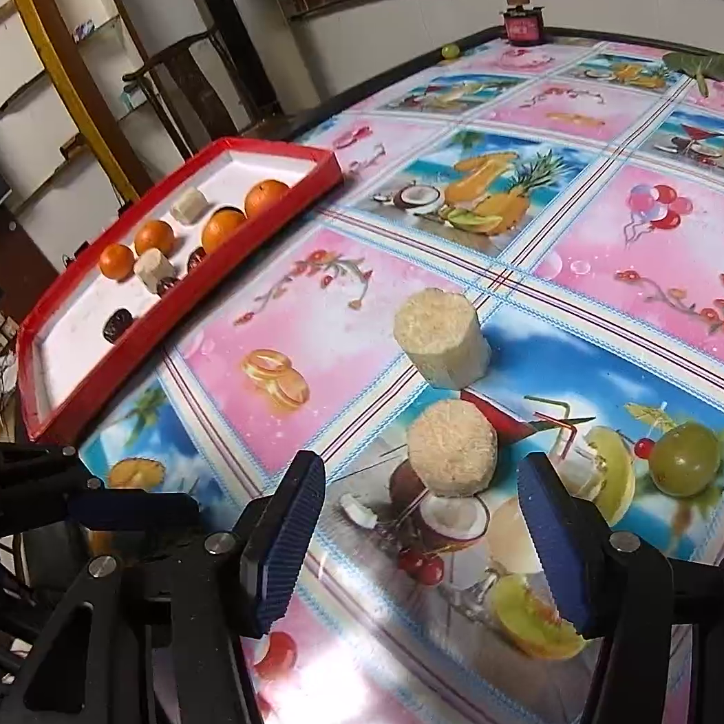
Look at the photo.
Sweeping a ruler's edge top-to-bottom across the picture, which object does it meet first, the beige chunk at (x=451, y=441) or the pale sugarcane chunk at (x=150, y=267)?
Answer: The pale sugarcane chunk.
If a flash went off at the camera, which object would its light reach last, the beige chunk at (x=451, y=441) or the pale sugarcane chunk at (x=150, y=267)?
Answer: The pale sugarcane chunk.
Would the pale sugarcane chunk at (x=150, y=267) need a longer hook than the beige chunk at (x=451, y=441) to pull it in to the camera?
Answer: Yes.
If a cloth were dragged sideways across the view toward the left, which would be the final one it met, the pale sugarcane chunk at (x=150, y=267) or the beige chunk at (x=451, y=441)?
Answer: The pale sugarcane chunk.
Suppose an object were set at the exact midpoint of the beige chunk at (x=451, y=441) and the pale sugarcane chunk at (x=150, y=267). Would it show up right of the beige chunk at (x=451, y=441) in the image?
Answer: No.
